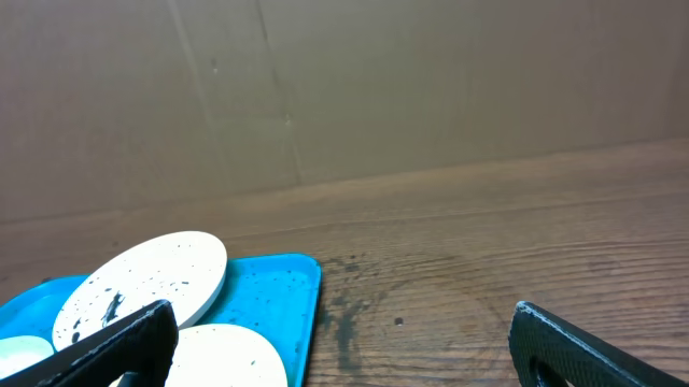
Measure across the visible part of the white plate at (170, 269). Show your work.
Actual span ≈ 18.6 cm
Opposite edges: (67, 300), (224, 272)
Span in the image = √((224 − 67)² + (300 − 272)²) = 159 px
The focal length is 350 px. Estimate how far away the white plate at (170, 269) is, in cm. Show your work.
Distance = focal length × actual span ÷ span in the image = 350 × 18.6 ÷ 159 = 40.9 cm
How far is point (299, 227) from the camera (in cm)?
51.4
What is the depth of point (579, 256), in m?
0.353
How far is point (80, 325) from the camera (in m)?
0.372
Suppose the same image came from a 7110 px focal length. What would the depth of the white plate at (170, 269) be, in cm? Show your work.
Distance = focal length × actual span ÷ span in the image = 7110 × 18.6 ÷ 159 = 831.7 cm
